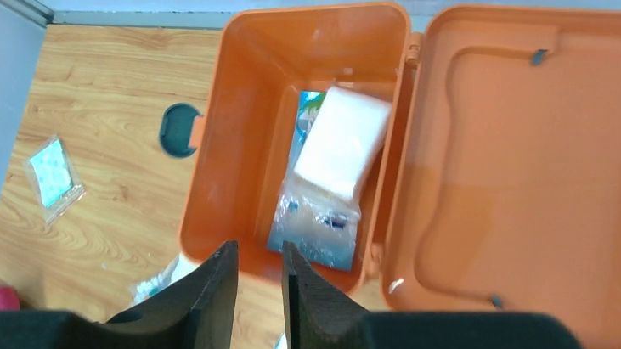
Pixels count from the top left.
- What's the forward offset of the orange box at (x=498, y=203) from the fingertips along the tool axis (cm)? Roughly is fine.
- 8 cm or so.
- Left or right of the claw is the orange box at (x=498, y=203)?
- It's right for the orange box at (x=498, y=203).
